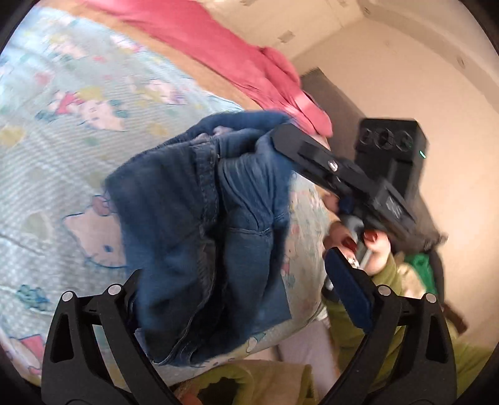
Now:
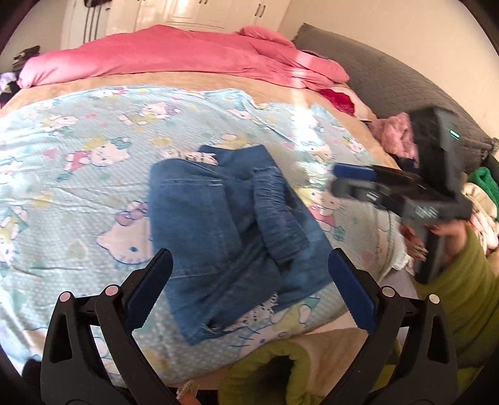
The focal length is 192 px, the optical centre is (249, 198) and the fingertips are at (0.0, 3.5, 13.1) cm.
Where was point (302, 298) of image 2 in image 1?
[258, 332]
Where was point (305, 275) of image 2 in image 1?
[264, 312]
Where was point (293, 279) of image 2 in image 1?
[254, 315]
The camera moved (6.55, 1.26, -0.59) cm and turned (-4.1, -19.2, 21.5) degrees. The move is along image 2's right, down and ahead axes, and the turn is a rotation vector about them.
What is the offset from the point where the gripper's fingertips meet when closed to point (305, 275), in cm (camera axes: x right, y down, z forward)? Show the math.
In image 1: (264, 312)
Lens distortion: large, but it mostly cancels out here
Without the rotation = (264, 312) rotated by (4.1, 19.2, -21.5) degrees = (373, 280)
Parallax in x = 373 − 305 = 68 px
Pixels from centre = 373 − 249 = 124 px
Depth = (focal length × move right − pixels from centre × move ahead) ÷ parallax = (192 × 6.55 − 124 × (-0.59)) ÷ 68 = (1257.6 − (-73.16)) ÷ 68 = 1330.76 ÷ 68 = 19.6 cm
Right of the camera ≈ 6.3 cm
Down from the camera ≈ 8.6 cm
From the fingertips = (right, down, depth) − fingertips = (6.3, 8.6, 19.6) − (0.0, 3.5, 13.1) = (6.3, 5.1, 6.5) cm
Between the fingers? no
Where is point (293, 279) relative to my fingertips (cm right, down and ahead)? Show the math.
In image 1: (254, 315)
Lens distortion: large, but it mostly cancels out here
Without the rotation = (254, 315) rotated by (4.1, 19.2, -21.5) degrees = (363, 285)
Parallax in x = 363 − 293 = 70 px
Pixels from centre = 363 − 249 = 114 px
Depth = (focal length × move right − pixels from centre × move ahead) ÷ parallax = (192 × 6.55 − 114 × (-0.59)) ÷ 70 = (1257.6 − (-67.26)) ÷ 70 = 1324.86 ÷ 70 = 18.9 cm
Right of the camera ≈ 4.7 cm
Down from the camera ≈ 8.7 cm
From the fingertips = (right, down, depth) − fingertips = (4.7, 8.7, 18.9) − (0.0, 3.5, 13.1) = (4.7, 5.2, 5.8) cm
Between the fingers? no
